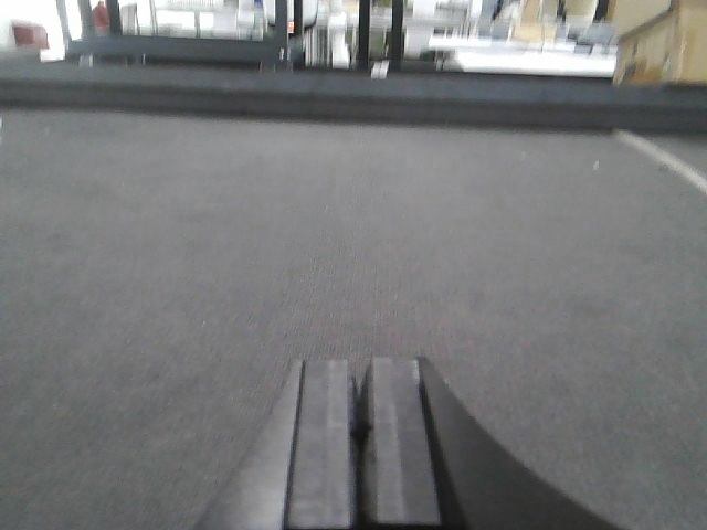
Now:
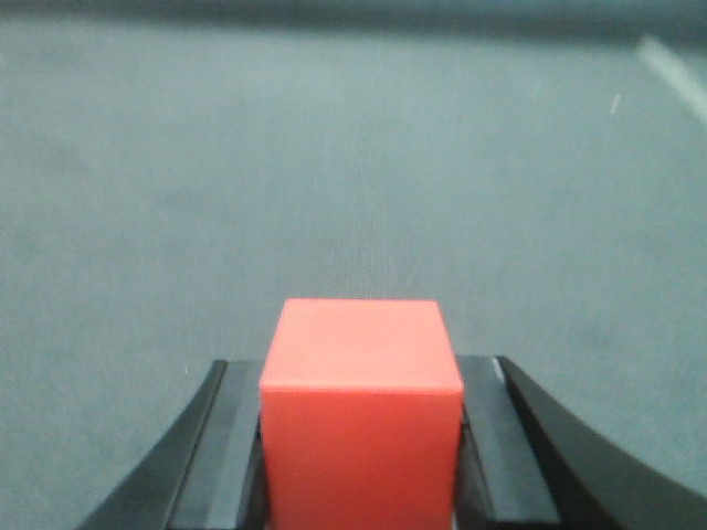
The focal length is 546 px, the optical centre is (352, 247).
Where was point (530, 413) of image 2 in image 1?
on the gripper
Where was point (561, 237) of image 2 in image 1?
[553, 245]
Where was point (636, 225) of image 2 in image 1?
[623, 238]
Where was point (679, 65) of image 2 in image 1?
[652, 142]
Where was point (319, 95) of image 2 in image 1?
[328, 157]
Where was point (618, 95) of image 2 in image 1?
[597, 159]
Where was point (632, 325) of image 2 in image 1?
[625, 301]
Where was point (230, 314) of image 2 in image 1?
[245, 288]
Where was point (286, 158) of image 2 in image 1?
[298, 194]
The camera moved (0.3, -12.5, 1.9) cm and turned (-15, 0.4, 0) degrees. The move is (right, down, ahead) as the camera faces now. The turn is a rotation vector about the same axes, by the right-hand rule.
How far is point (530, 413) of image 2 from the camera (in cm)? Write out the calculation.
Match in image 1: it moves with the camera, so can't triangulate
Estimated depth ≈ 8.8 cm
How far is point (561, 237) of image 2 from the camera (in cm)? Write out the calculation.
Match in image 1: (553, 245)
Lens distortion: small
With the camera's turn undone = (553, 245) rotated by (15, -0.4, 0) degrees = (556, 99)
Disparity in y = 99 - 237 = -138 px
Pixels from centre = 99 - 247 = -148 px
Depth = (focal length × move down - pixels from centre × move ahead) / disparity = (546 × (-12.5) - (-148) × 1.9) / (-138) = (-6825 - (-281.2)) / (-138) = -6543.8 / (-138) = 47.4 cm
